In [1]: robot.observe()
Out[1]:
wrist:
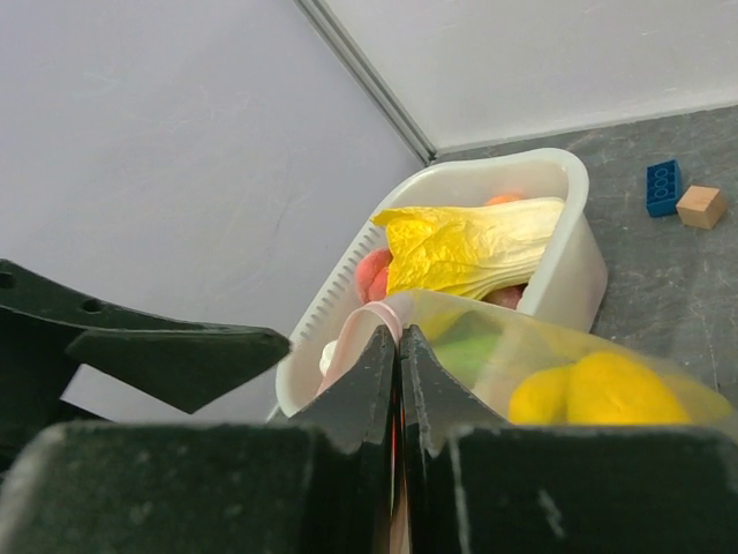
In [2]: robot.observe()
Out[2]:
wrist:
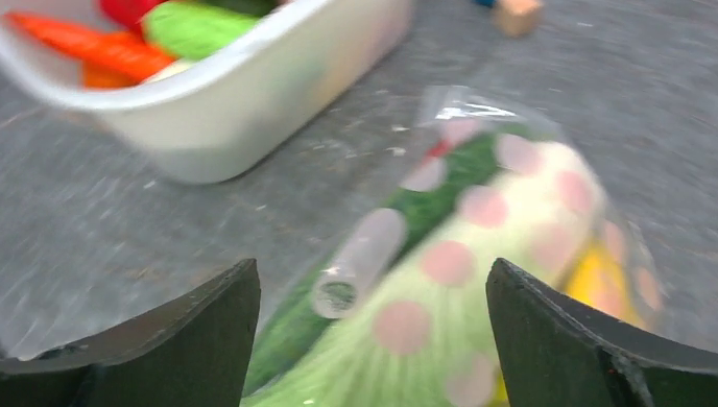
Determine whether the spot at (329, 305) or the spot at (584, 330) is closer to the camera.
spot at (584, 330)
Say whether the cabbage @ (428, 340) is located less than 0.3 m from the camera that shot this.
yes
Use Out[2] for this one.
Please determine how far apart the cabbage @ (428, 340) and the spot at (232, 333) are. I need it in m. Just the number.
0.110
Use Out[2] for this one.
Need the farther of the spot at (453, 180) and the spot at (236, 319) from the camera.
spot at (453, 180)
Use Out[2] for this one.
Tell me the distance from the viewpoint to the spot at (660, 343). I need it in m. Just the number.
0.078
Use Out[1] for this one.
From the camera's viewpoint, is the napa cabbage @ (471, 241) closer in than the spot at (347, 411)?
no
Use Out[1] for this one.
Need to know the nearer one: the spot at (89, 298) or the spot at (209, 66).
spot at (89, 298)
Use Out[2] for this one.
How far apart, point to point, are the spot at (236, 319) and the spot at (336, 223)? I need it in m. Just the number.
0.253
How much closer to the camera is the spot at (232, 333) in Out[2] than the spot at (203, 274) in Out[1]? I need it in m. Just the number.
0.656
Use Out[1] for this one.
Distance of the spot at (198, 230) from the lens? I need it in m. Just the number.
0.766
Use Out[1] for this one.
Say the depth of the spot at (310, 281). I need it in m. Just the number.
0.884
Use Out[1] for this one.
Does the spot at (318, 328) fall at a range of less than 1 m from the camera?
yes
